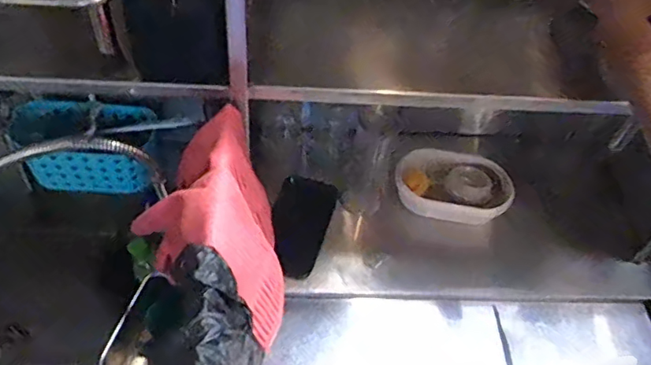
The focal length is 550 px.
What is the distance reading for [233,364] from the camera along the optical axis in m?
0.399

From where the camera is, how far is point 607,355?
2.528 feet

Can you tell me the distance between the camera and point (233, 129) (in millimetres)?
538

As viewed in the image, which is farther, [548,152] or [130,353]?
[548,152]

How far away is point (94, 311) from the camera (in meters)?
1.143

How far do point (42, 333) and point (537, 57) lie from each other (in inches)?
41.46

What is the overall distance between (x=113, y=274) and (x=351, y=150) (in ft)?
2.026

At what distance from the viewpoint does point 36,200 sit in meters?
1.085

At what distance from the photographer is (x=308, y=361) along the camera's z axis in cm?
71.0

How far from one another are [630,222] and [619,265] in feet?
0.241

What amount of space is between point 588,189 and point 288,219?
1.547ft

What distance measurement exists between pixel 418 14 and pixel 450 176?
0.898 ft

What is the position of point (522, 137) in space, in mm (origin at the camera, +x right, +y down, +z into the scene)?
(318, -73, 883)

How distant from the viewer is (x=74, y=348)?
112.8 centimetres

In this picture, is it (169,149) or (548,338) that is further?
(169,149)

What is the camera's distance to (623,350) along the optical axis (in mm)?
759

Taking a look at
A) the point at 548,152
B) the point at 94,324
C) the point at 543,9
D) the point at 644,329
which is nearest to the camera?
the point at 543,9

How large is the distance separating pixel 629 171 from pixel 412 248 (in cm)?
33.1

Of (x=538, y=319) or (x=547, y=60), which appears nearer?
(x=547, y=60)

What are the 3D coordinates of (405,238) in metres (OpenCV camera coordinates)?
(0.125, 0.088, 0.856)

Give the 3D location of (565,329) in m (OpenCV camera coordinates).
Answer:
(0.349, 0.215, 0.795)

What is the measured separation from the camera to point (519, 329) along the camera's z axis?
0.829 meters

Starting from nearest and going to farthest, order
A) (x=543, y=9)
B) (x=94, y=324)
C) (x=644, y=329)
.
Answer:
(x=543, y=9) < (x=644, y=329) < (x=94, y=324)
